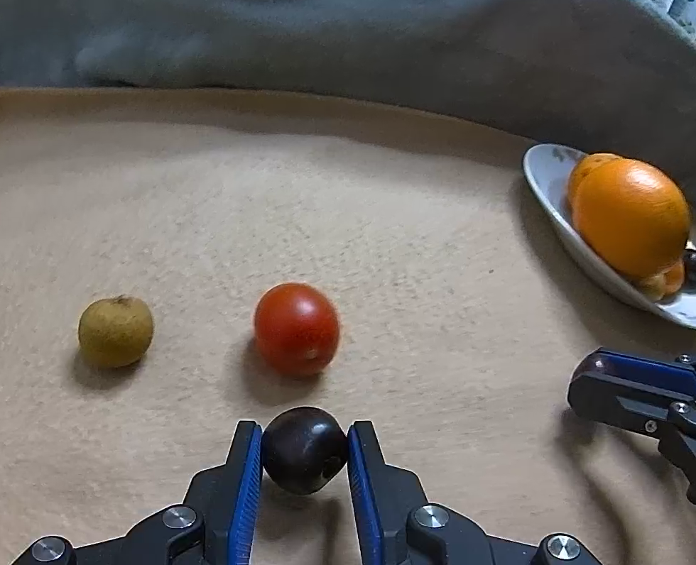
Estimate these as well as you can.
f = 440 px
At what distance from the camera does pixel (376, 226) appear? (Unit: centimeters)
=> I'd estimate 21.8 centimeters.
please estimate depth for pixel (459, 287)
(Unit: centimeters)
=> Looks like 20.5 centimeters.
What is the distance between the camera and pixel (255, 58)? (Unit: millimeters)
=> Somewhere near 235 millimeters.
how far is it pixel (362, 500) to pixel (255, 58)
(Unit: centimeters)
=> My estimate is 24.3 centimeters.
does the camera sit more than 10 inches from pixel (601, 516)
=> No
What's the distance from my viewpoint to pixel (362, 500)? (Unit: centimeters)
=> Depth: 8.4 centimeters.
